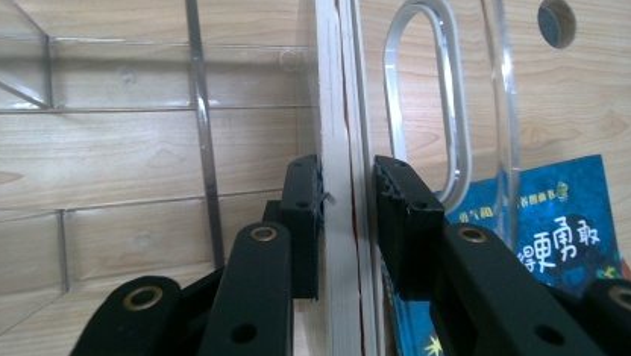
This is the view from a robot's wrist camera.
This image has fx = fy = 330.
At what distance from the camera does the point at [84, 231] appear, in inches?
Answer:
7.4 in, roughly.
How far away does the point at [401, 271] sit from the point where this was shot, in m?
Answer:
0.084 m from the camera.
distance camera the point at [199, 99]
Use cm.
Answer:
It's 20.9 cm away.
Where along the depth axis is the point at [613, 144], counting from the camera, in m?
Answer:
I'd say 0.326 m.
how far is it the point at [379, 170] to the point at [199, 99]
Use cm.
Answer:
About 14.8 cm.
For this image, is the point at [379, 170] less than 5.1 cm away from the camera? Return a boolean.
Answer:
false
